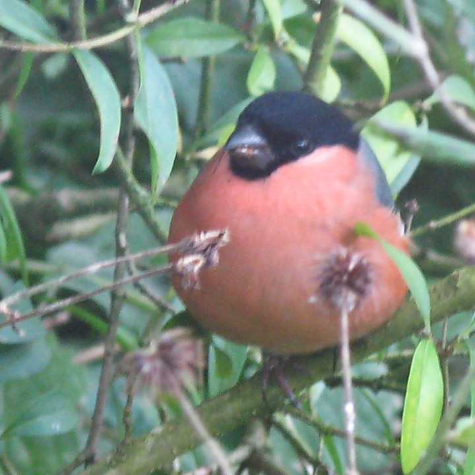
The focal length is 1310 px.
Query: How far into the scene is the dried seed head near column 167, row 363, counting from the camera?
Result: The camera is 0.34 m from the dried seed head near column 167, row 363.
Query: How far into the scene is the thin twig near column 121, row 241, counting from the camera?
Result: The camera is 0.48 m from the thin twig near column 121, row 241.
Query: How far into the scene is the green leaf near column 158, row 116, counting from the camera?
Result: The camera is 0.41 m from the green leaf near column 158, row 116.
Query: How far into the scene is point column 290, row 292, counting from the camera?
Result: The camera is 0.43 m from point column 290, row 292.
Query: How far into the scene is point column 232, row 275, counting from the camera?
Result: The camera is 0.44 m from point column 232, row 275.
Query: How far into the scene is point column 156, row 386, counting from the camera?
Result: The camera is 0.34 m from point column 156, row 386.
